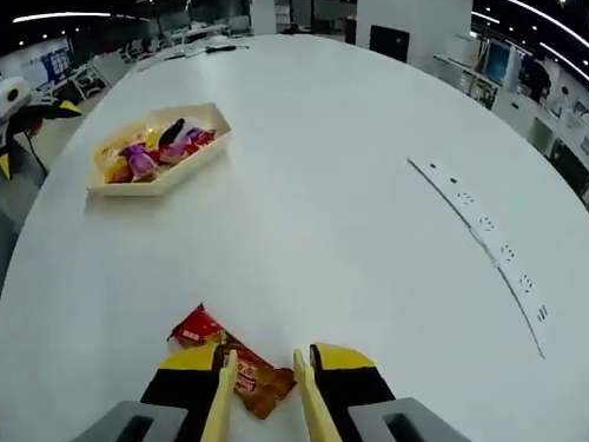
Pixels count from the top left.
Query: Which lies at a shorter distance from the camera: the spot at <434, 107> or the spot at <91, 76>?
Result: the spot at <434, 107>
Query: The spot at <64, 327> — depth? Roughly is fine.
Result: 0.14 m
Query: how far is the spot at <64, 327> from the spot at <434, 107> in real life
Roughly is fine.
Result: 0.73 m
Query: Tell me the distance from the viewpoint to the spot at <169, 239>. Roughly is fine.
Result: 0.21 m
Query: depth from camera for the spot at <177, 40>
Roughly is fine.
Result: 3.93 m
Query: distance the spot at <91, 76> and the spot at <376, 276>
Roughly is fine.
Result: 6.55 m
